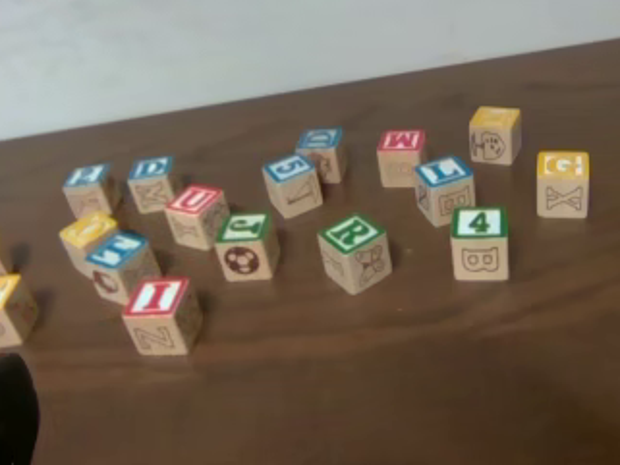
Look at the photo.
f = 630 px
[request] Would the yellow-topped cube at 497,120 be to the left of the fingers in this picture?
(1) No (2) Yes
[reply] 1
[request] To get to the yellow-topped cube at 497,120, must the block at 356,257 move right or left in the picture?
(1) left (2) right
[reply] 2
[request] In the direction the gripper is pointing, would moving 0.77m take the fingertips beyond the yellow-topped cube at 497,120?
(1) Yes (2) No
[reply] 1
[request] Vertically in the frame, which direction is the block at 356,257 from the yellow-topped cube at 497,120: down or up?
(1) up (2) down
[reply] 2
